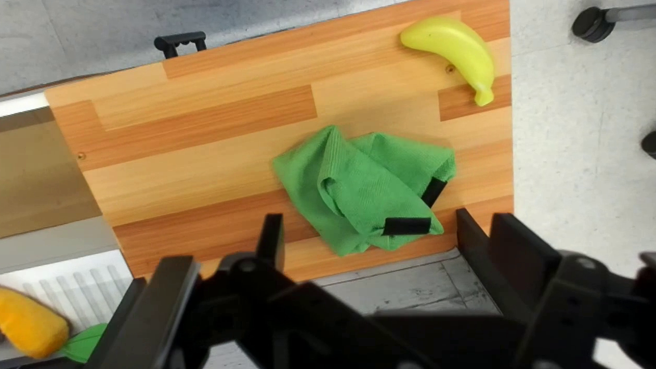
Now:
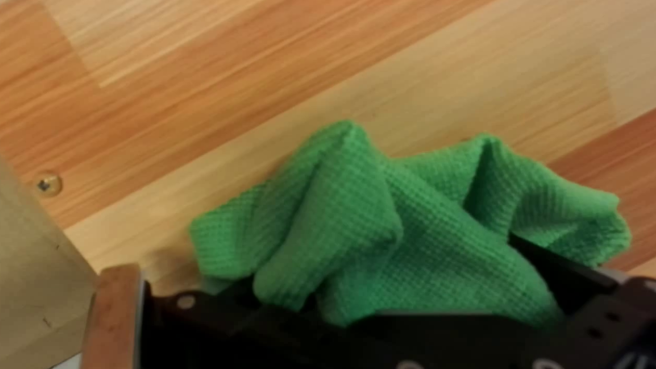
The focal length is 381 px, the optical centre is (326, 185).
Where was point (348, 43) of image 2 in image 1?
[198, 131]
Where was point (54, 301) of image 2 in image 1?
[68, 190]
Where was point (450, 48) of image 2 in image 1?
[235, 141]
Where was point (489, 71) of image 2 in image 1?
[249, 152]
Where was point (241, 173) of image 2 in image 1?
[153, 164]
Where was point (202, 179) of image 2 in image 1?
[139, 163]
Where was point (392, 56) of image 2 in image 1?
[213, 139]
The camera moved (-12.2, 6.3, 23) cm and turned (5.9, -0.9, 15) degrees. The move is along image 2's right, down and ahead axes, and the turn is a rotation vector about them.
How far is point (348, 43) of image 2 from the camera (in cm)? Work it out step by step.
Same point in image 1: (198, 131)
Lens distortion: small
Corrected for the turn = (198, 131) rotated by (-5.9, 0.9, -15) degrees = (201, 204)
Disparity in y = 204 - 43 = 161 px
Pixels from centre = 204 - 185 = 19 px
Depth = (focal length * move down - pixels from centre * move ahead) / disparity = (381 * 6.3 - 19 * 23) / 161 = (2400.3 - 437) / 161 = 1963.3 / 161 = 12.2 cm
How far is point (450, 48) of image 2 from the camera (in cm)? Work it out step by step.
Same point in image 1: (235, 141)
Lens distortion: small
Corrected for the turn = (235, 141) rotated by (-5.9, 0.9, -15) degrees = (238, 204)
Disparity in x = 238 - 450 = -212 px
Pixels from centre = 238 - 326 = -88 px
Depth = (focal length * move right - pixels from centre * move ahead) / disparity = (381 * (-12.2) - (-88) * 23) / (-212) = (-4648.2 - (-2024)) / (-212) = -2624.2 / (-212) = 12.4 cm
